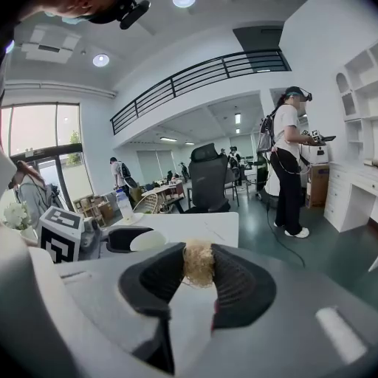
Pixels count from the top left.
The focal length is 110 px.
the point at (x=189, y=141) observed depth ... 5.3 meters
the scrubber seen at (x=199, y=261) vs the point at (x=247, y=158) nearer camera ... the scrubber seen at (x=199, y=261)
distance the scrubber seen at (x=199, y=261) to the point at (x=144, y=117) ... 4.0 meters
